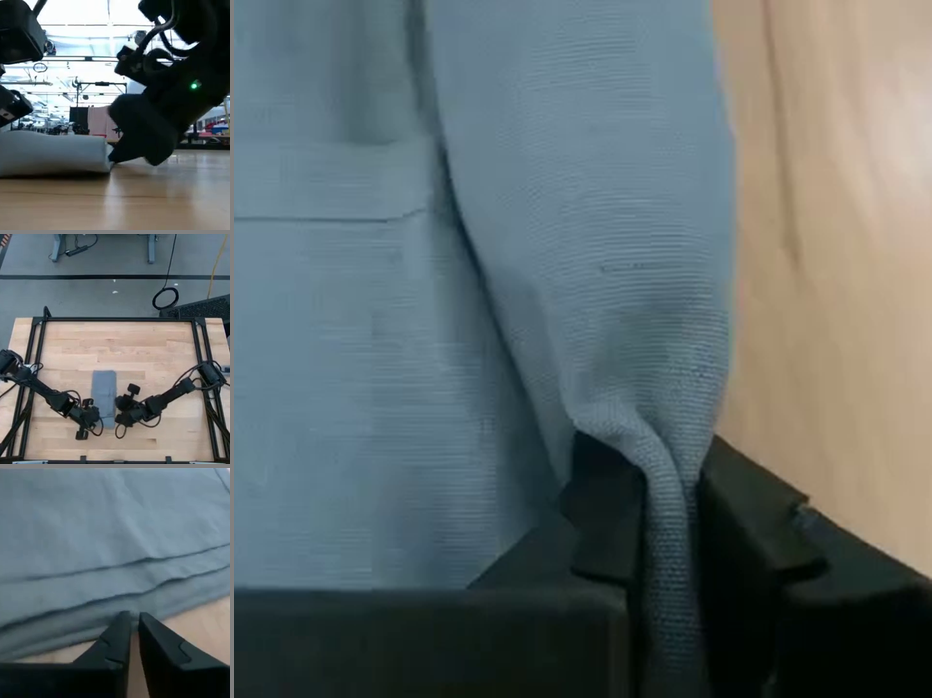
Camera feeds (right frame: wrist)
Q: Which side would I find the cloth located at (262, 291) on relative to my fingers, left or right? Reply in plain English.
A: Left!
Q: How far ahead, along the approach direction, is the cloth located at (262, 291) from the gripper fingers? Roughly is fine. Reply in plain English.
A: That'd be 10 mm.
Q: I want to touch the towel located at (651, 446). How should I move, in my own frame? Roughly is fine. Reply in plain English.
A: Roughly 2 mm left, 11 mm up and 13 mm back.
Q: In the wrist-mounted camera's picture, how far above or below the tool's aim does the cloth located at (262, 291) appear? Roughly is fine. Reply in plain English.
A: Estimate: 28 mm up.
